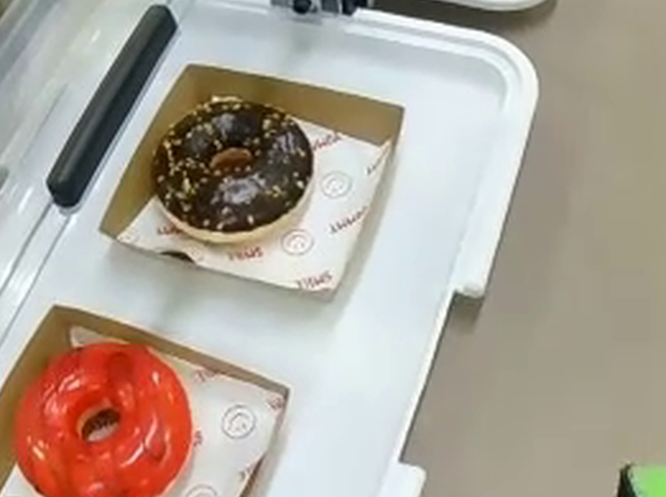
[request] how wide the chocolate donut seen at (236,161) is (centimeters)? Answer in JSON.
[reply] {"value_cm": 9.1}
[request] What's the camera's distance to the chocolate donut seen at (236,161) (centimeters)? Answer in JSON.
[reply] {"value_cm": 52.9}
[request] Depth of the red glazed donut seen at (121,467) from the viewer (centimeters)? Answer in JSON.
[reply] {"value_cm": 43.1}
